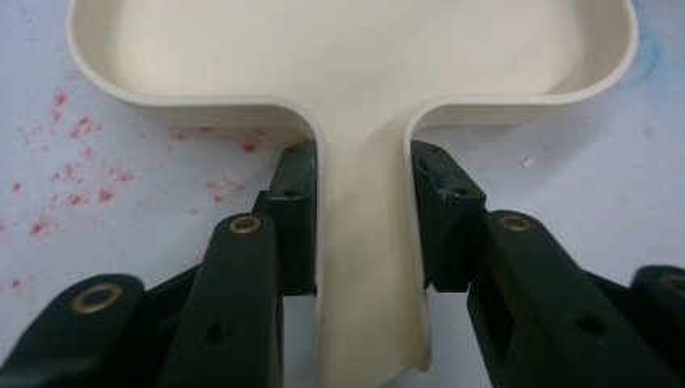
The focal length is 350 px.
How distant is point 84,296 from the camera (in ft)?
0.174

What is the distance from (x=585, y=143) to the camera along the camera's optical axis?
0.131 m

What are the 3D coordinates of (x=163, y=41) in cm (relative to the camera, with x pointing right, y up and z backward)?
(-5.9, 5.1, -11.5)

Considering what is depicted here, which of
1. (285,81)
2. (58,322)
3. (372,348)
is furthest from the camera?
(285,81)

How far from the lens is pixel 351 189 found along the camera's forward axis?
105 mm

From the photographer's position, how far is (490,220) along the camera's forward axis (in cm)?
7.2

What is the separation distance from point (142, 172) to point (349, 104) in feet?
0.252

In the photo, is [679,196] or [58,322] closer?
[58,322]

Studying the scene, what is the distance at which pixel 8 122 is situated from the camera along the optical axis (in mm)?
126

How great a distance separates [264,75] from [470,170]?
7.9cm

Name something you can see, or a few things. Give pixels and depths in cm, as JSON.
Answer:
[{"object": "dustpan", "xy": [356, 73], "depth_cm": 11.6}]

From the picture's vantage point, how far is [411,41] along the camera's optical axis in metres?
0.119

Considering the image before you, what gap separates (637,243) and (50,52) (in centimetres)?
22.6

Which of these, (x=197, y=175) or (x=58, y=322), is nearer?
(x=58, y=322)

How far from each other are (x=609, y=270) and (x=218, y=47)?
156 millimetres

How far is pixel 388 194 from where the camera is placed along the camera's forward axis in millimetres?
106

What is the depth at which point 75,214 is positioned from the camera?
0.121 m

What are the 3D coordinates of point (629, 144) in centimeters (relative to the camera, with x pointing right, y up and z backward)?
(10.8, 1.9, -13.1)
